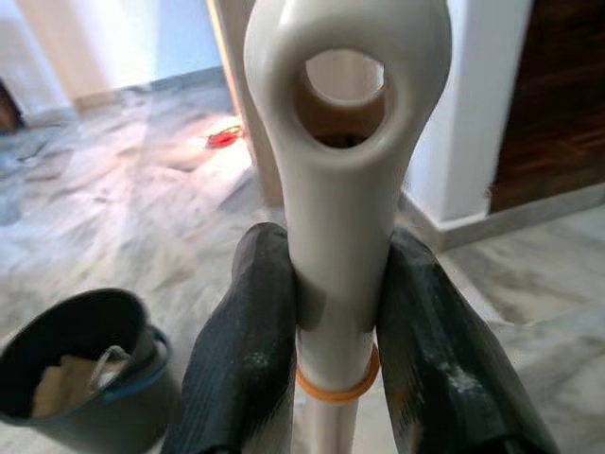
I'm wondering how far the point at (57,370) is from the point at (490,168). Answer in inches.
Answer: 42.6 in.
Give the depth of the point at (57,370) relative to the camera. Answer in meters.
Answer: 0.787 m.
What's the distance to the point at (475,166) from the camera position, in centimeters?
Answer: 96.1 cm.
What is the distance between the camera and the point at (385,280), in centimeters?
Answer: 8.2 cm.
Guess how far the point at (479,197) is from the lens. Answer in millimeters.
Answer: 1035 mm.
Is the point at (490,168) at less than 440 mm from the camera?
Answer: No.
